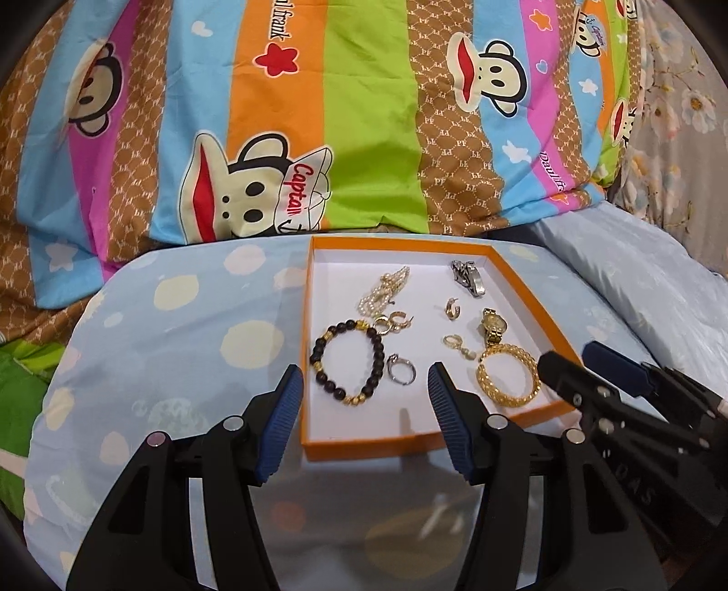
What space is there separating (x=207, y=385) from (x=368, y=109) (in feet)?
1.27

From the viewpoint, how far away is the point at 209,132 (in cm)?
26.7

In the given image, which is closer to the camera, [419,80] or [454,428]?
[454,428]

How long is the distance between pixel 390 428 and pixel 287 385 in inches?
3.46

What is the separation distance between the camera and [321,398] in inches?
6.68

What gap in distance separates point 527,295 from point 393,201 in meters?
0.22

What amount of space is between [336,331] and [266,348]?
5.4 cm

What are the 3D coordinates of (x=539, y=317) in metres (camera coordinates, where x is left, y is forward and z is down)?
(-0.163, 0.222, 0.020)

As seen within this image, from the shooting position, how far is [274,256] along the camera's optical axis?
0.942ft

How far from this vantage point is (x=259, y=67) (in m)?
0.27

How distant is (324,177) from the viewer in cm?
35.9

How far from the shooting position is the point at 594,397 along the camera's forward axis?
0.08 m

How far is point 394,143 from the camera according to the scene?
13.99 inches

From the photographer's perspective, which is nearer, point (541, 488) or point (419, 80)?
point (541, 488)

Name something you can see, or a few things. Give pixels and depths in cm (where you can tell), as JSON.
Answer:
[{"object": "orange-rimmed tray", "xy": [306, 346]}, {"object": "gold watch", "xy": [492, 325], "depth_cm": 22.0}, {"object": "silver ring", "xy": [401, 369]}, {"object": "gold chain bracelet", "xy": [508, 380]}, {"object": "striped cartoon-monkey quilt", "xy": [282, 114], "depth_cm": 30.6}, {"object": "silver watch", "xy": [469, 276], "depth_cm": 27.2}]

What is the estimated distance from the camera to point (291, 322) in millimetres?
220

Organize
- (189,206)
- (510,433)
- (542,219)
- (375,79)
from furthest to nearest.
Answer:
(542,219) → (375,79) → (189,206) → (510,433)

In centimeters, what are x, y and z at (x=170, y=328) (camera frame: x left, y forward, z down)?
(16.3, 19.6, 2.8)
